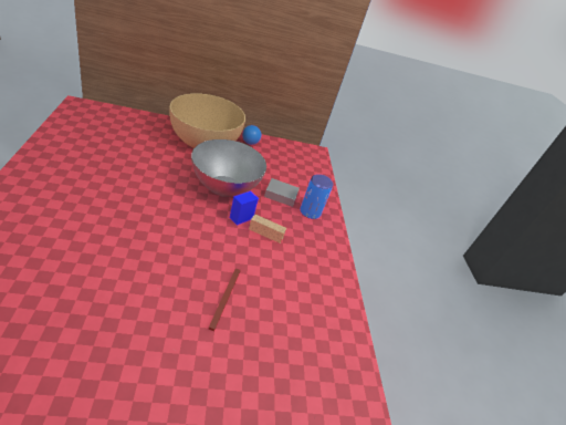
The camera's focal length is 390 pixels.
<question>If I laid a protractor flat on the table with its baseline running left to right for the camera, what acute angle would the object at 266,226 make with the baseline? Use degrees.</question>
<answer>Approximately 20°.</answer>
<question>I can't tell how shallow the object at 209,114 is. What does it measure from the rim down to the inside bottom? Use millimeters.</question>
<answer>Approximately 107 mm.</answer>
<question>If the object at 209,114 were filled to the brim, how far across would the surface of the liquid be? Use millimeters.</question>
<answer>Approximately 234 mm.</answer>
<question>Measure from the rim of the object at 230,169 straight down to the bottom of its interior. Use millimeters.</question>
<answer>Approximately 95 mm.</answer>
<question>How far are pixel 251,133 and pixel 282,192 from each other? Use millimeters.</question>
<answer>Approximately 287 mm.</answer>
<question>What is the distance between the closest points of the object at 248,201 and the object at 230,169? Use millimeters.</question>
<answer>Approximately 14 mm.</answer>
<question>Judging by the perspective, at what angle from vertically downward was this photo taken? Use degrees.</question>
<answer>Approximately 51°.</answer>
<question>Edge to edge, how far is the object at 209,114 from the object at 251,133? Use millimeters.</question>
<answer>Approximately 19 mm.</answer>
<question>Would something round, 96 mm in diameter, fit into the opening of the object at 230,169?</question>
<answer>Yes.</answer>
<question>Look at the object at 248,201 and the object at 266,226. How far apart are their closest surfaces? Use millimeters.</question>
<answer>Approximately 16 mm.</answer>
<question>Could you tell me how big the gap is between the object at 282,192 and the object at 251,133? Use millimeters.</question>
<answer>Approximately 206 mm.</answer>
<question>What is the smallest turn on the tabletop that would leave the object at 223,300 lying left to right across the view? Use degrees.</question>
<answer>Approximately 77°.</answer>
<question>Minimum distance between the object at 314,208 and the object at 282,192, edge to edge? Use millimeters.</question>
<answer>Approximately 22 mm.</answer>
